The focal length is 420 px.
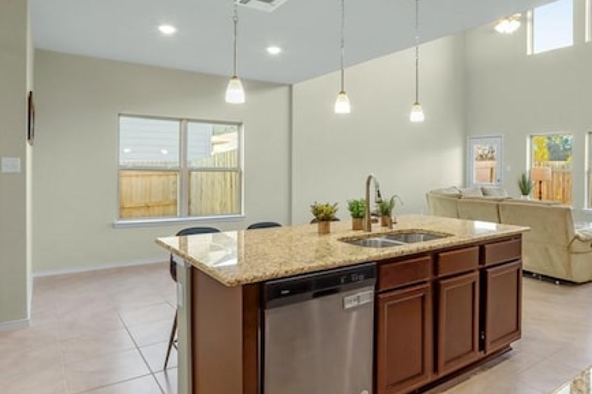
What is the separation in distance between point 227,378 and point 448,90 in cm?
851

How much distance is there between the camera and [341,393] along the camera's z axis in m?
2.02

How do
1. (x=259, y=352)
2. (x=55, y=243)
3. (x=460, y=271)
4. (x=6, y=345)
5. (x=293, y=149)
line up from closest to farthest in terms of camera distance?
(x=259, y=352), (x=460, y=271), (x=6, y=345), (x=55, y=243), (x=293, y=149)

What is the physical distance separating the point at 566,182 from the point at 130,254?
7.56 meters

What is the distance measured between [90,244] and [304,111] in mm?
3661

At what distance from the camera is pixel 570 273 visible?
435cm

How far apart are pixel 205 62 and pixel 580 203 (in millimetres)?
6884

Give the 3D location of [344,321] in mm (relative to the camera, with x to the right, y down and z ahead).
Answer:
(234, 578, 1991)

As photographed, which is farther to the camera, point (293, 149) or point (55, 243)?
point (293, 149)

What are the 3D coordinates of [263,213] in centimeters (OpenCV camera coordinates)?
(-48, 25, 675)

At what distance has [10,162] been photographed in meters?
3.57

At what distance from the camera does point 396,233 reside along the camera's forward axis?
285 centimetres

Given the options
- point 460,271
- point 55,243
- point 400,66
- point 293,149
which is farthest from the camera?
point 400,66

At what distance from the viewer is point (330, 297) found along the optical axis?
1.94 m

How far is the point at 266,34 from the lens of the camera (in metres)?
4.33

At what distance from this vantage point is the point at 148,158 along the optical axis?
5.96m

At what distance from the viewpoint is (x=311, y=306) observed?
6.22 ft

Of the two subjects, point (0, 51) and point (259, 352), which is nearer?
point (259, 352)

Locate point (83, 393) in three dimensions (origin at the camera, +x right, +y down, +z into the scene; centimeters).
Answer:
(-123, 115, 268)

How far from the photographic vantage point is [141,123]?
5.88 metres

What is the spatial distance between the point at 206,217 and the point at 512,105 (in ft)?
21.3

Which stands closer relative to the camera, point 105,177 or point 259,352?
point 259,352

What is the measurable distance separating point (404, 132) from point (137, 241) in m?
5.28
